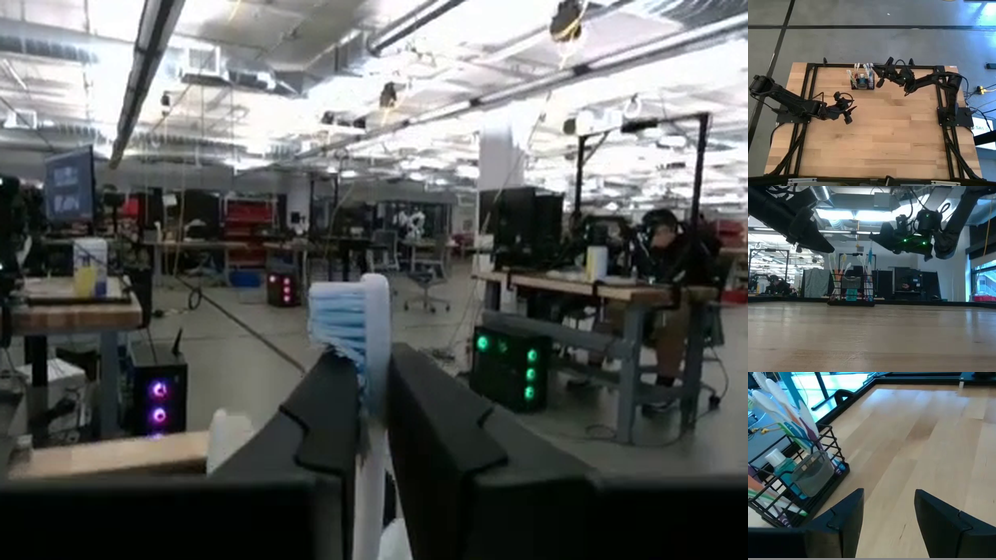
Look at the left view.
Q: how much behind the white-and-blue toothbrush @ (x=351, y=333) is the spot at pixel (x=423, y=211)
Tell me briefly.
A: by 20 ft
Q: If you measured straight from the white-and-blue toothbrush @ (x=351, y=333) to the spot at pixel (x=119, y=298) with a ruler, what would you get? Tell me briefly.
A: I'd say 6 ft.
Q: What's the camera depth reading for the spot at pixel (x=119, y=298)? Tell me briefly.
A: Somewhere near 6 ft.
Q: The spot at pixel (x=322, y=74) is how far from the camera? Tell me briefly.
A: It's 18 ft away.
Q: Tell me how far into the scene the spot at pixel (x=13, y=25) sits, measured from the camera. Tell me briefly.
A: That's 13 ft.
Q: Report the depth value at the spot at pixel (x=11, y=423). Tell me briefly.
A: Around 7 ft.
Q: Is the spot at pixel (x=494, y=151) or is the spot at pixel (x=353, y=21) the farther one from the camera? Tell me briefly.
A: It would be the spot at pixel (x=494, y=151).
